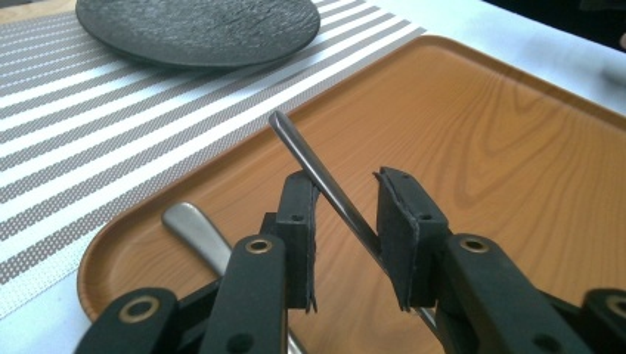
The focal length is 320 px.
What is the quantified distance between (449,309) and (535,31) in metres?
0.504

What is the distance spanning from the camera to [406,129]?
9.68 inches

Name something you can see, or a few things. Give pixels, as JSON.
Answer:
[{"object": "knife", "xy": [325, 177]}]

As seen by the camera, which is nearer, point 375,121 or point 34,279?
point 34,279

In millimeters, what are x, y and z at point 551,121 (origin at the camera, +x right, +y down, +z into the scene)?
(210, -49, 281)

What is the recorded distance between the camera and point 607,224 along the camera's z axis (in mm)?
207

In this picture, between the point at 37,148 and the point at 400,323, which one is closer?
the point at 400,323

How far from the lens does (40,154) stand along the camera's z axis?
0.188 meters

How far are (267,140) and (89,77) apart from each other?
15.0cm

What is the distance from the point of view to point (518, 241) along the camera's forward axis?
189 mm

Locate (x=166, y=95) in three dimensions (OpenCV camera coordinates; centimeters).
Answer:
(-11.0, -6.0, 23.7)

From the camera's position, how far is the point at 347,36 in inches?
13.46

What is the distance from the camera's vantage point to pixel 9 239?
0.153 m

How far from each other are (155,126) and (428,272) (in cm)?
20.1

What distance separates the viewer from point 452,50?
1.121ft

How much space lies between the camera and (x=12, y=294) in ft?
0.454

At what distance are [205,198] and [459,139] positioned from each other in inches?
7.48

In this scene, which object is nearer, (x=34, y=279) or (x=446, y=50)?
(x=34, y=279)
